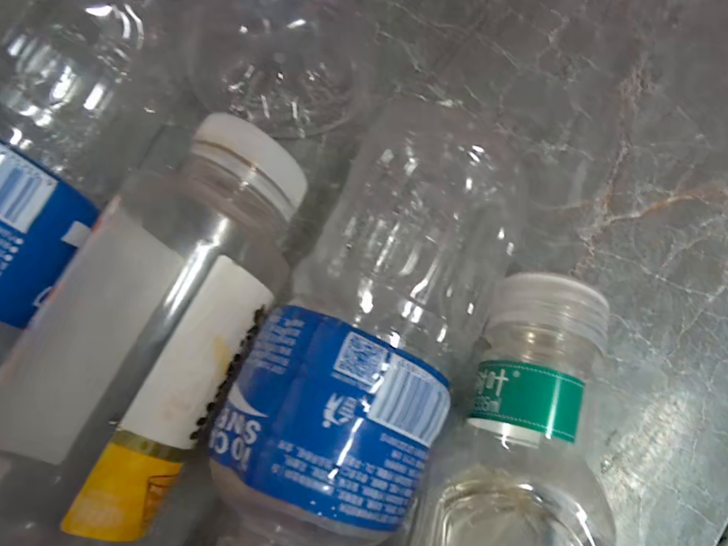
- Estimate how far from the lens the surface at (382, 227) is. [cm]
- 16.0 cm
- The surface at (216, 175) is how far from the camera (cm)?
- 18.2 cm
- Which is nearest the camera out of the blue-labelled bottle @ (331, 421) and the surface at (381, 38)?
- the blue-labelled bottle @ (331, 421)
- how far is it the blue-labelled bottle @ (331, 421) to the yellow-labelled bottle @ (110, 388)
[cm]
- 6.5 cm
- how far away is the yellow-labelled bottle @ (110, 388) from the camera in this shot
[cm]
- 15.8 cm
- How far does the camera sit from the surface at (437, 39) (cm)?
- 25.1 cm
